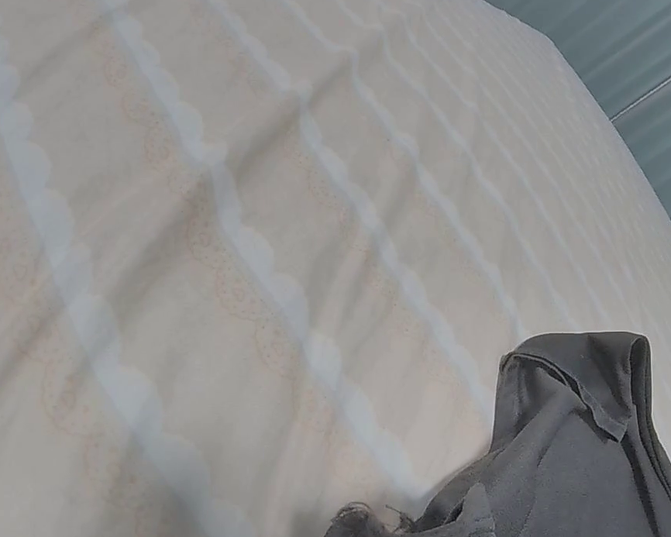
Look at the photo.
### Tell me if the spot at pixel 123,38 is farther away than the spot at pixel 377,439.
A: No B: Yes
B

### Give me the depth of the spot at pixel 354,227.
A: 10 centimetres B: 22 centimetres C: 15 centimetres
B

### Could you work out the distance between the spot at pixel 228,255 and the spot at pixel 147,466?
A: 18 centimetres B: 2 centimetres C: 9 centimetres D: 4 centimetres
C

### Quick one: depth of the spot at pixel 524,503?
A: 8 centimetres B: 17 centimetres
B

